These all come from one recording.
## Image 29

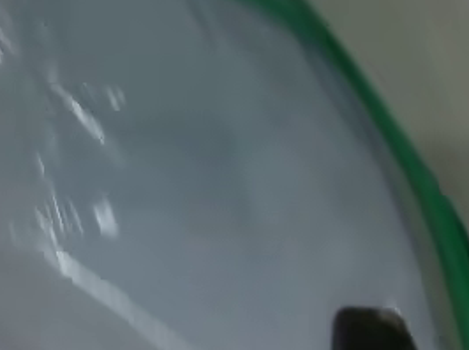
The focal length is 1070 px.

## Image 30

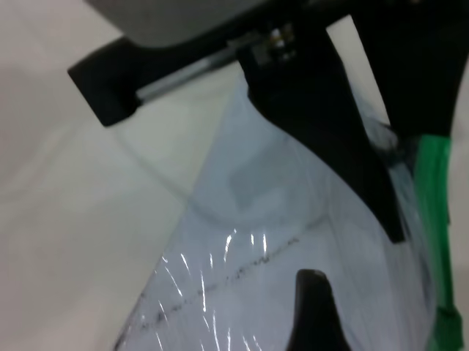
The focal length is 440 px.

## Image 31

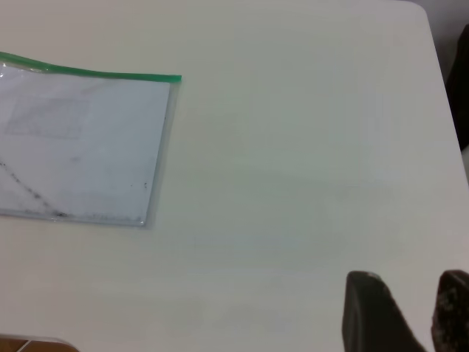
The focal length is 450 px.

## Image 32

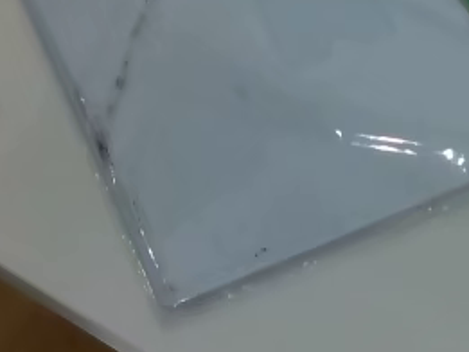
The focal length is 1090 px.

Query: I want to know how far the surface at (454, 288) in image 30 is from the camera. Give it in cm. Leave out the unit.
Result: 27.6
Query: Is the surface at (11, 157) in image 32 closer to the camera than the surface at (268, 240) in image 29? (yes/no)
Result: No.
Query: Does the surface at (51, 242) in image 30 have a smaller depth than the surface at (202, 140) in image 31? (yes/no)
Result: Yes.
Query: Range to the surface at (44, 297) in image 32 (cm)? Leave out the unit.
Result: 51.8
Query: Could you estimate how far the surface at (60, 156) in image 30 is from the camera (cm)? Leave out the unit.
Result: 36.0
